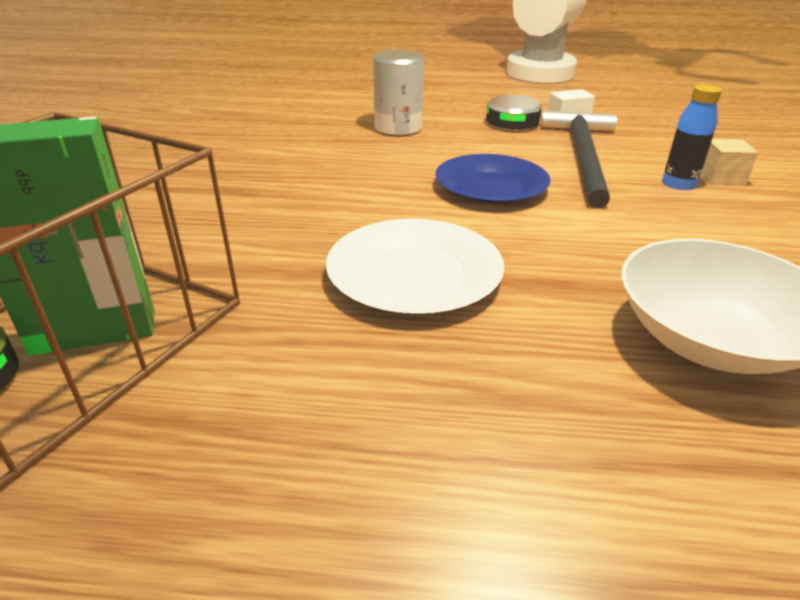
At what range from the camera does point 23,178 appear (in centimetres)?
39.8

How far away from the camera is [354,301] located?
1.768 ft

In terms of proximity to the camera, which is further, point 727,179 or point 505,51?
point 505,51

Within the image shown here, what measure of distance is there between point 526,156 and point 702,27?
3.685 ft

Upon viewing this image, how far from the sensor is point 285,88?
1.09 metres

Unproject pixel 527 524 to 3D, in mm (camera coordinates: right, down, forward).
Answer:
(77, 135, 353)

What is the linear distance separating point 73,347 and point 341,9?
1.58 meters

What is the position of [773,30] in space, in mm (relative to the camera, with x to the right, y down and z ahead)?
(992, -716, 1556)

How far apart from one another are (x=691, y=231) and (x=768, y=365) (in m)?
0.28

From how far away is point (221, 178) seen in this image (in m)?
0.76

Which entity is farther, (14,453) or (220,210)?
(220,210)

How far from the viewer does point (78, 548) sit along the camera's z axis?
33.8cm

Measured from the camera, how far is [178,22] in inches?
62.56

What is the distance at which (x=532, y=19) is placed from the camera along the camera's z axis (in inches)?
42.52

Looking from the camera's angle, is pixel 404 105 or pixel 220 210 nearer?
pixel 220 210

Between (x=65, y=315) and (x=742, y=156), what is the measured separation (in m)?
0.76

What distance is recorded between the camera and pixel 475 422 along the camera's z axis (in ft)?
1.38
